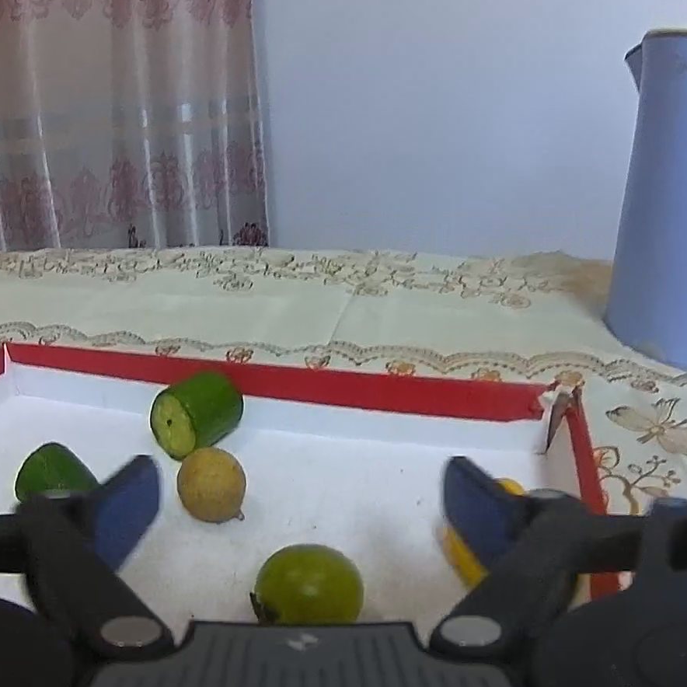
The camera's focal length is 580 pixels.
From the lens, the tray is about 26 cm away.
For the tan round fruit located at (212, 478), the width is 3 cm.
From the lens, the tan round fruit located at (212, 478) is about 22 cm away.
